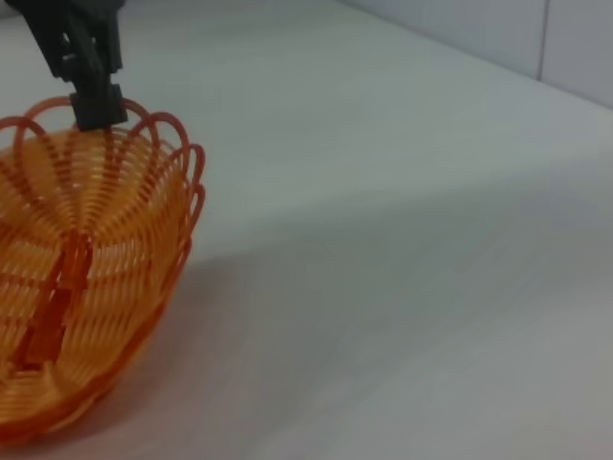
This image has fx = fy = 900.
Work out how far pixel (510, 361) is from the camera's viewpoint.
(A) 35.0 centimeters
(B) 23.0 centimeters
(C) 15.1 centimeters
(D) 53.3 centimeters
(A) 35.0 centimeters
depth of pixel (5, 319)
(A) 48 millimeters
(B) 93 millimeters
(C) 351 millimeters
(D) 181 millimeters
(C) 351 millimeters
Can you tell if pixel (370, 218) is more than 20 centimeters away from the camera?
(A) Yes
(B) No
(A) Yes
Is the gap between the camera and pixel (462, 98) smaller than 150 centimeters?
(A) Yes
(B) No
(A) Yes
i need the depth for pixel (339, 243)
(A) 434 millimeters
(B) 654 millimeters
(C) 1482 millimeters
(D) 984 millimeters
(A) 434 millimeters
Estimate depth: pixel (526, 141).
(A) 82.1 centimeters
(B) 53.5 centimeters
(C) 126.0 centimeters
(B) 53.5 centimeters
